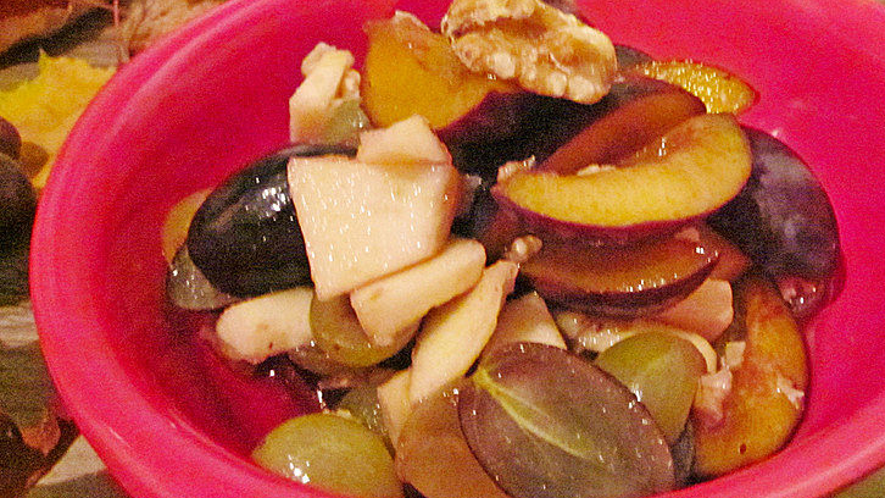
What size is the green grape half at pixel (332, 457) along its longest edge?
2.1 cm
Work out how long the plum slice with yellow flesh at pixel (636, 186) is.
4.0 cm
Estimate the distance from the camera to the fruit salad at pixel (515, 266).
15.8 cm
